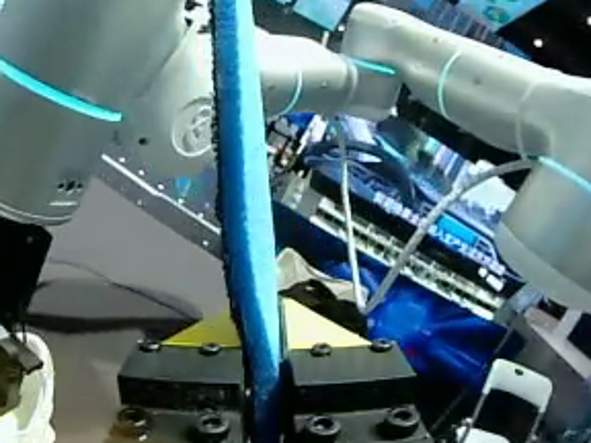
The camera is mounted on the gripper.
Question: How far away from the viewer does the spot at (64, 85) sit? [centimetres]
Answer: 18.8 cm

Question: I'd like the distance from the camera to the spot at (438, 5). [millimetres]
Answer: 2084 mm

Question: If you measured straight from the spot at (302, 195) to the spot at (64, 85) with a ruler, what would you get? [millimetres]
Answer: 2410 mm

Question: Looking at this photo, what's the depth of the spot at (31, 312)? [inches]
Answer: 19.2 in

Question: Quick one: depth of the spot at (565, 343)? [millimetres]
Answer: 5061 mm

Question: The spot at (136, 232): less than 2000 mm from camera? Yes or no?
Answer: yes

